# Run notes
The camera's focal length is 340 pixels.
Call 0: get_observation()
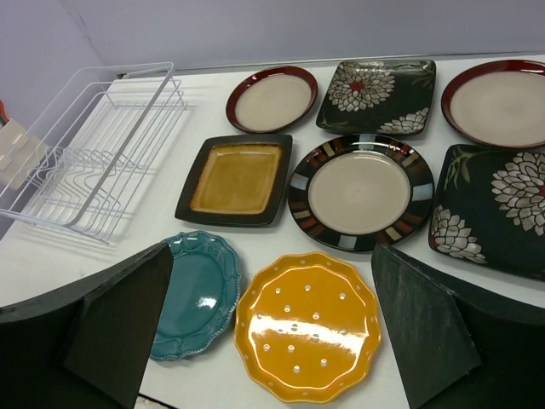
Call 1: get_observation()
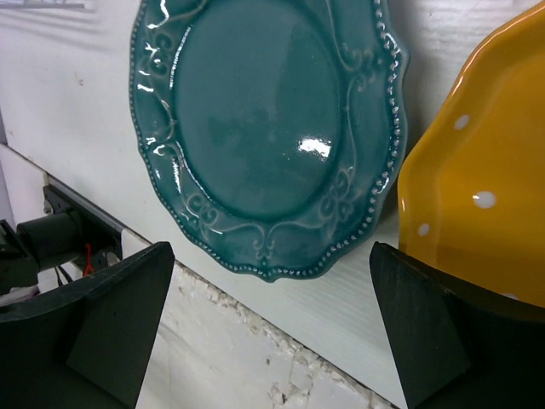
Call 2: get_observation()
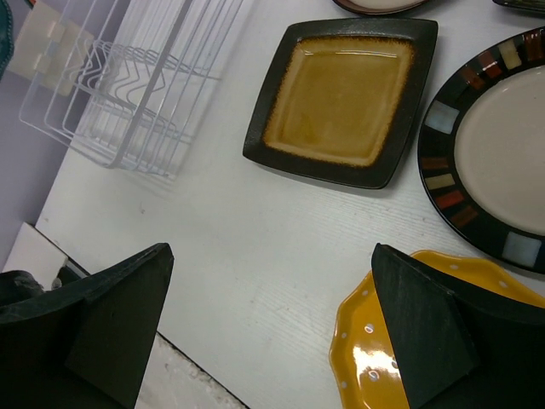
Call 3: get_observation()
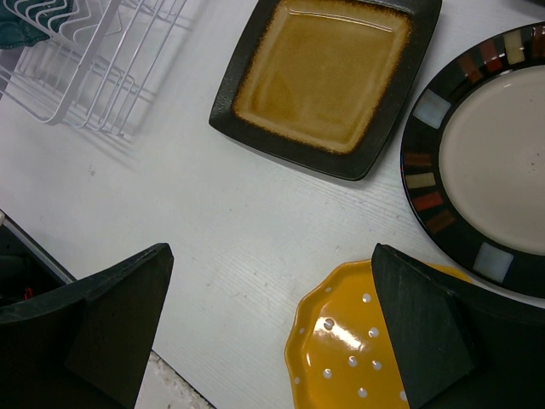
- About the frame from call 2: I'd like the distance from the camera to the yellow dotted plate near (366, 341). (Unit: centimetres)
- Maybe 33.1 cm.
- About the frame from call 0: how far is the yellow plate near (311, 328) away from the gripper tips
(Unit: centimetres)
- Looks like 34.0 cm.
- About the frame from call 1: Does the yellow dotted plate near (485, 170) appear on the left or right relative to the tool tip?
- The yellow dotted plate near (485, 170)? right.
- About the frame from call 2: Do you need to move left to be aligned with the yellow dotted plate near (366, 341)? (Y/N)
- N
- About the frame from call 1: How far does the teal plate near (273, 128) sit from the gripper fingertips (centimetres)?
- About 7.9 cm.
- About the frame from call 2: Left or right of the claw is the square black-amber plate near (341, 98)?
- Pretty sure it's right.
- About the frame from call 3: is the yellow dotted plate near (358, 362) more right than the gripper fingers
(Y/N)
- Y
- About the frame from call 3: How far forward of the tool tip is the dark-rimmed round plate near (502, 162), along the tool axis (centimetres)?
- Approximately 13.1 cm.
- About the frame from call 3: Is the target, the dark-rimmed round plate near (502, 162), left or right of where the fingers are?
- From what I can see, right.
